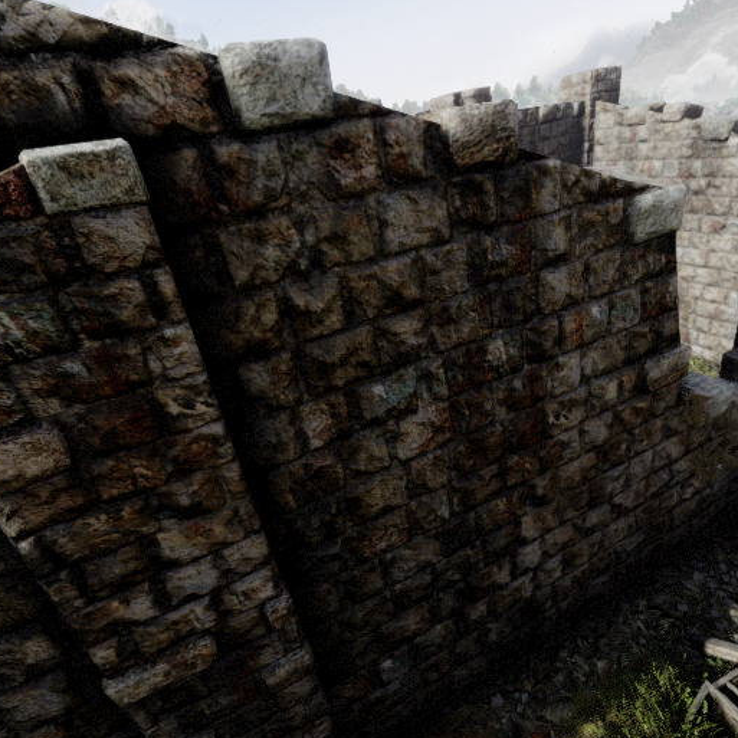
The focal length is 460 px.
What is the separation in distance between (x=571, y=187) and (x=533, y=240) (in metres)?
0.58

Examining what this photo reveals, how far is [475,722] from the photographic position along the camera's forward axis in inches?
226

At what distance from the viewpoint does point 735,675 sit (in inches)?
202

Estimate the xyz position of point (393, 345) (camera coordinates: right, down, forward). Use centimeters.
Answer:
(21, -19, 379)

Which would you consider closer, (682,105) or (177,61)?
(177,61)

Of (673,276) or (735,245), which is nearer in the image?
(673,276)

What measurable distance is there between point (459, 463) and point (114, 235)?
11.4 feet

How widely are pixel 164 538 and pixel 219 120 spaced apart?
267cm

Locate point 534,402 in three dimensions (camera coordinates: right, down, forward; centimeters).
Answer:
(173, 34, 470)

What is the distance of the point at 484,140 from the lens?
340cm

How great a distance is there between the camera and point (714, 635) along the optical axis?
6069 millimetres

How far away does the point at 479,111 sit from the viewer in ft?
10.9

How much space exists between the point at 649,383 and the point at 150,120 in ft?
18.0

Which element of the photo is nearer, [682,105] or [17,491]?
[17,491]

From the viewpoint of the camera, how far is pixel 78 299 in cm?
249

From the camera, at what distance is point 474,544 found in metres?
5.08

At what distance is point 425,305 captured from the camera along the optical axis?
378 centimetres

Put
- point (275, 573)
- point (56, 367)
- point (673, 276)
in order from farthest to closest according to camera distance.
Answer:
point (673, 276), point (275, 573), point (56, 367)

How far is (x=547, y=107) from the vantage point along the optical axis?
1378 centimetres

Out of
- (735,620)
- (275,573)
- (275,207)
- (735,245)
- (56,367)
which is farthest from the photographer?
(735,245)

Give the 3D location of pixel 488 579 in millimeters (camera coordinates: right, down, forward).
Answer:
(1429, 2485, 5409)

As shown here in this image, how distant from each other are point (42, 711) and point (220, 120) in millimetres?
4503

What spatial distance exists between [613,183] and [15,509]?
16.9ft
